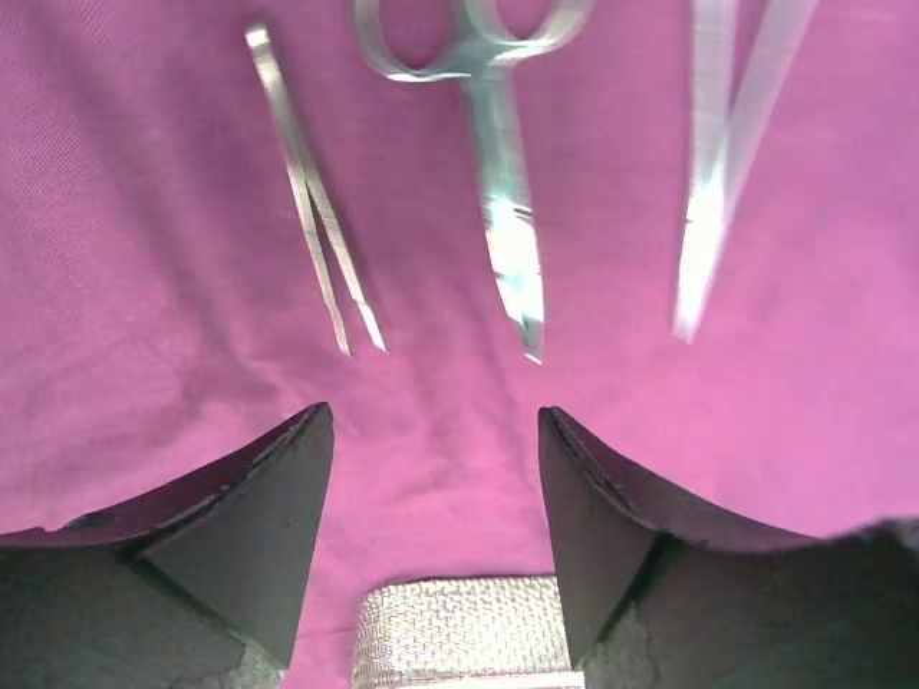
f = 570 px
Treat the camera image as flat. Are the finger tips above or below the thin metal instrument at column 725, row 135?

Below.

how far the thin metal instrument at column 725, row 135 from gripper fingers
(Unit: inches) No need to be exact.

Roughly 4 in.

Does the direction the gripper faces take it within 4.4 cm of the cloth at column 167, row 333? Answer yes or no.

No.

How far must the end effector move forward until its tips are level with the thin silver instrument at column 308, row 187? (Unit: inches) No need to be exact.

Roughly 2 in.

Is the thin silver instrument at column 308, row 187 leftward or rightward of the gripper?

Left.

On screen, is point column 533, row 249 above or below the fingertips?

Above.

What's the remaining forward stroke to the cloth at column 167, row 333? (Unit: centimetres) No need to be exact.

Roughly 4 cm.

